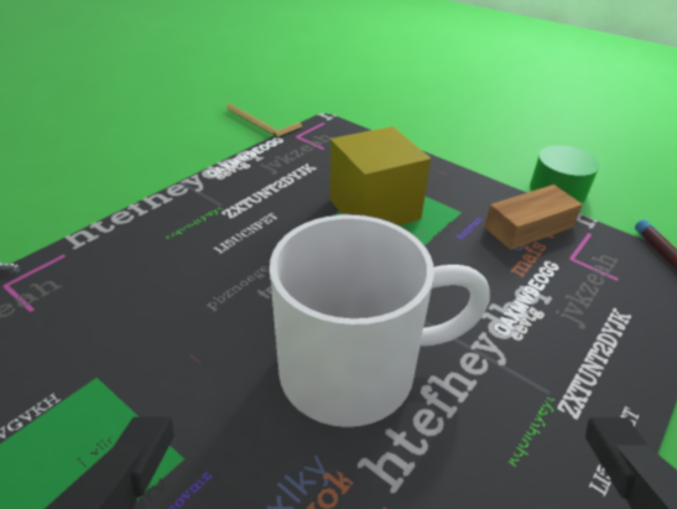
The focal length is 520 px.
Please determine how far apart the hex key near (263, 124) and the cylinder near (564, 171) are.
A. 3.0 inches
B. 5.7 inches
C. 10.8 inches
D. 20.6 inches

C

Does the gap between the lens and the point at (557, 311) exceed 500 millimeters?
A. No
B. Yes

A

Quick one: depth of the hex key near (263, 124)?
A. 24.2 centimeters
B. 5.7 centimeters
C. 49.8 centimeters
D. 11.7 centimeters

C

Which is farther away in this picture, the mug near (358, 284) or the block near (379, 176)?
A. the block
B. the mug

A

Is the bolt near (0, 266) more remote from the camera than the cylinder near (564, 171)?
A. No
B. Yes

A

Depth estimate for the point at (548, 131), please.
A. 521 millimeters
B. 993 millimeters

A

